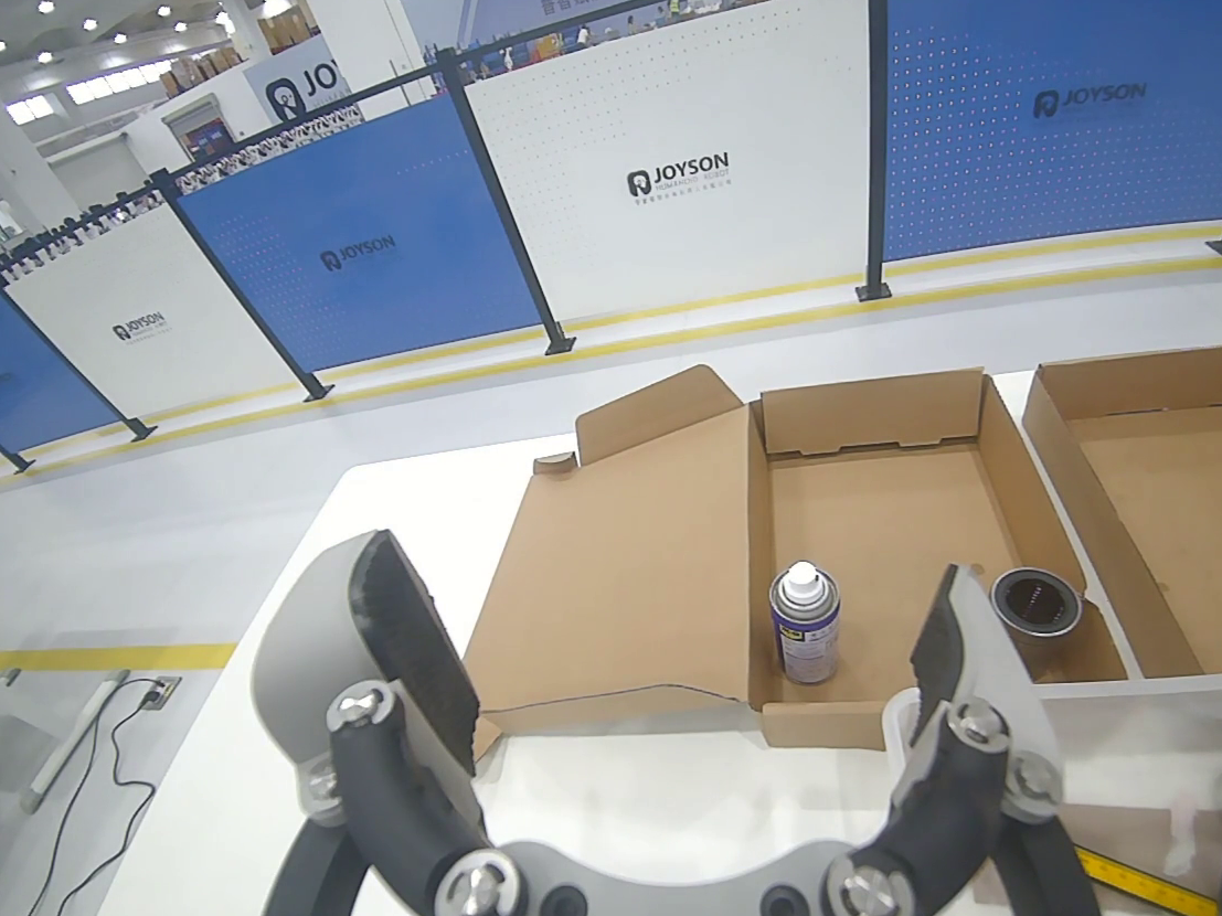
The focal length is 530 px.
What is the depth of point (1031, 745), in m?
0.082
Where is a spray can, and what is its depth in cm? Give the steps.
Pixel: (804, 598)
Edges: (774, 626), (836, 618)
Apparent span = sqrt((836 - 774)**2 + (626 - 618)**2) = 63 px
True span ~ 3.9 cm
Depth = focal length * true span / apparent span = 530 * 3.9 / 63 = 32.8 cm
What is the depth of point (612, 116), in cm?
189.9
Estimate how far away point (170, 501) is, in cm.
236.6
